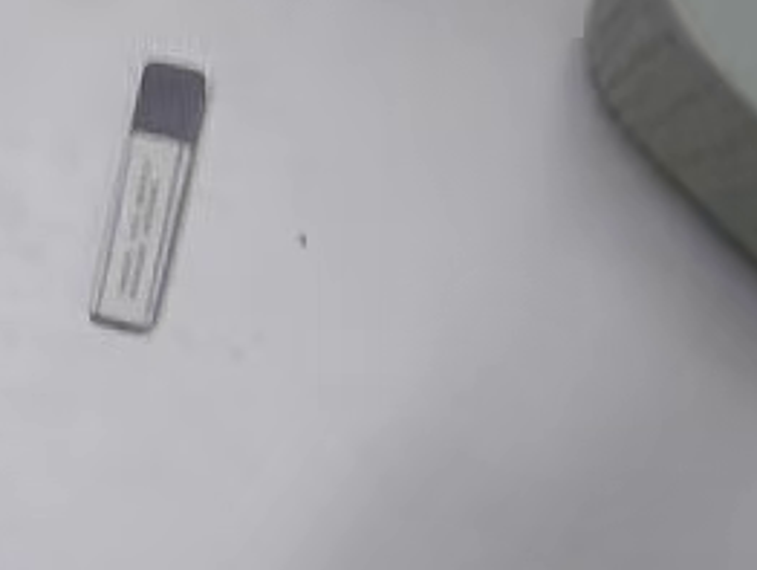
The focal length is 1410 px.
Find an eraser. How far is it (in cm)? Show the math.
Position in the image: (151, 192)
Opposite edges: (121, 329), (180, 64)
Span in pixels = √((180 - 121)² + (329 - 64)²) = 271 px
Real span ≈ 6.3 cm
Distance from the camera = focal length · real span / span in pixels = 1410 · 6.3 / 271 = 32.8 cm
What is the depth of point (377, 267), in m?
0.345
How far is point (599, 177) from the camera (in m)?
0.345
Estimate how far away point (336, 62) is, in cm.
34.0
